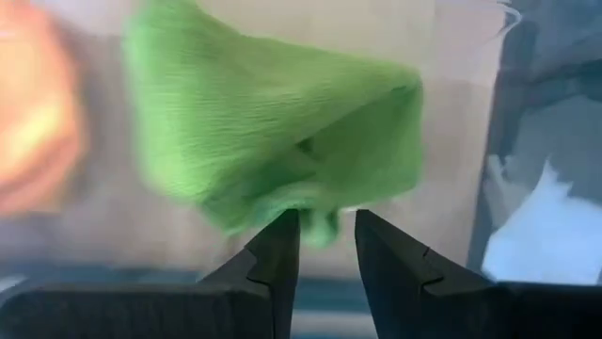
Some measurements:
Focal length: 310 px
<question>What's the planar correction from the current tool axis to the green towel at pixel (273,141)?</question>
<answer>Aligning the claw with the green towel at pixel (273,141) in the gripper's frame takes 0.022m left and 0.025m up.</answer>
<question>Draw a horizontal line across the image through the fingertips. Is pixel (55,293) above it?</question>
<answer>No.</answer>
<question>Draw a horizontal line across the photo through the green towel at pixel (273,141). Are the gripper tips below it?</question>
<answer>Yes.</answer>
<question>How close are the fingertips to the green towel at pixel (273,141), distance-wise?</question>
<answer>From the fingertips, the distance to the green towel at pixel (273,141) comes to 0.040m.</answer>
